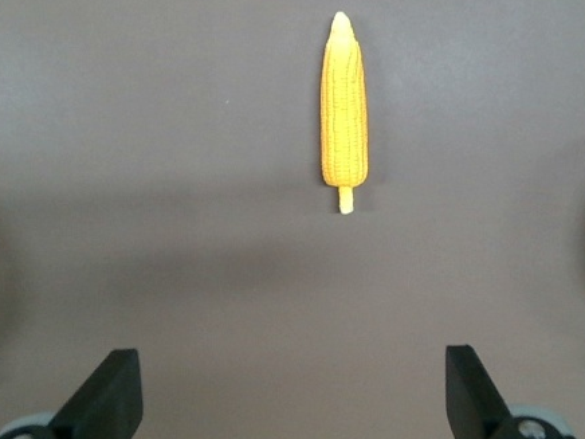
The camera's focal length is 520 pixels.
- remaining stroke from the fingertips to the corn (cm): 37.5
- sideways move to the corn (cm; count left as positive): -2.8
